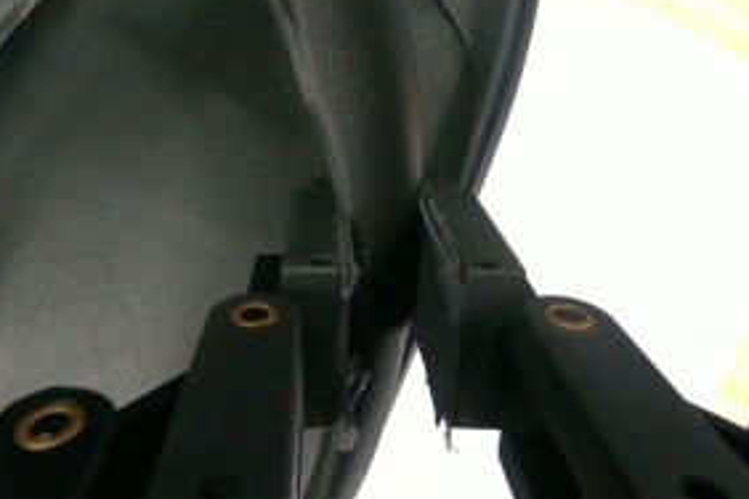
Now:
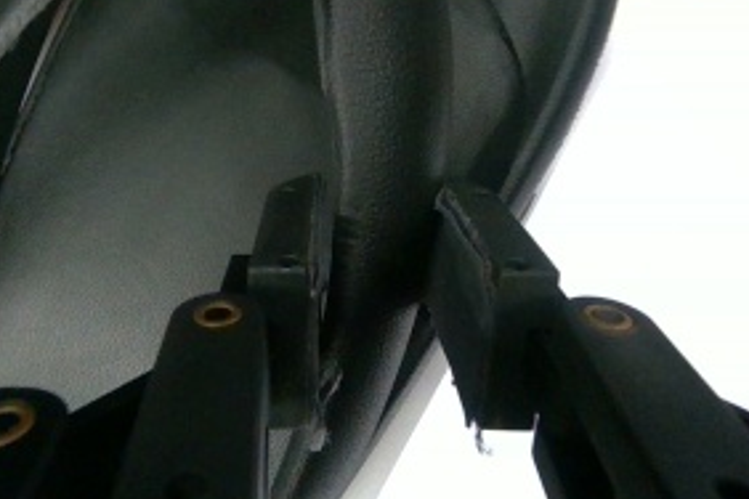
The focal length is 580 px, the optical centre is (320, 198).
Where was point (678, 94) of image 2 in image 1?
[565, 101]
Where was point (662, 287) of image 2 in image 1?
[566, 285]
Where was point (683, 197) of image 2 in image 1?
[579, 198]
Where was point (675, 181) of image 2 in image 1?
[570, 183]
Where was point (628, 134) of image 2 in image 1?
[522, 141]
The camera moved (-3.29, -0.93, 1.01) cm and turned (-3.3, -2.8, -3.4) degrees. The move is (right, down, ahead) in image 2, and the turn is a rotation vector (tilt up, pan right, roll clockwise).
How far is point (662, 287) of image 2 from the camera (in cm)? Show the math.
Same point in image 1: (566, 285)
Lens distortion: small
Without the rotation = (566, 285) rotated by (3.3, 2.8, 3.4) degrees = (593, 268)
Shift in x = 593 - 662 = -69 px
Pixels from centre = 593 - 320 = 273 px
Depth = (focal length · move right - pixels from centre · move ahead) / shift = (580 · (-3.29) - 273 · 1.01) / (-69) = (-1908.2 - 275.73) / (-69) = -2183.93 / (-69) = 31.7 cm
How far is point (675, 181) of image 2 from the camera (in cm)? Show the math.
Same point in image 1: (570, 183)
Lens distortion: small
Without the rotation = (570, 183) rotated by (3.3, 2.8, 3.4) degrees = (606, 165)
Shift in x = 606 - 675 = -69 px
Pixels from centre = 606 - 320 = 286 px
Depth = (focal length · move right - pixels from centre · move ahead) / shift = (580 · (-3.29) - 286 · 1.01) / (-69) = (-1908.2 - 288.86) / (-69) = -2197.06 / (-69) = 31.8 cm
